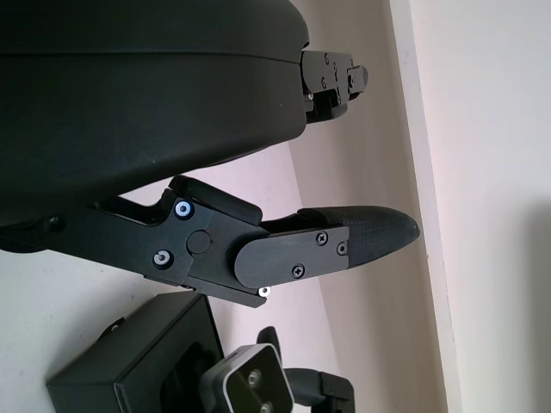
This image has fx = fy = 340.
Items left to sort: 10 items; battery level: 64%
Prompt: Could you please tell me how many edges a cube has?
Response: A cube has twelve edges.

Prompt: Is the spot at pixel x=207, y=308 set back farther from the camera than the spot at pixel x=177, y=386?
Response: yes

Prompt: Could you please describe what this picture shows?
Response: The picture shows a sideways close-up of a black robotic gripper with jointed fingers, with a few dark objects and pale surfaces beyond it.

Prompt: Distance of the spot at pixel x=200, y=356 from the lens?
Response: 16.8 centimeters

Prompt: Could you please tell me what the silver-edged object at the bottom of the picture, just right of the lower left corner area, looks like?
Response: It looks like a small camera or sensor device with a dark front and round lenses.

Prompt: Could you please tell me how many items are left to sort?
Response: There are 10 items left to sort.

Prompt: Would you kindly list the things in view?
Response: Black gripper parts, a black box, a silver-edged device, pale surfaces

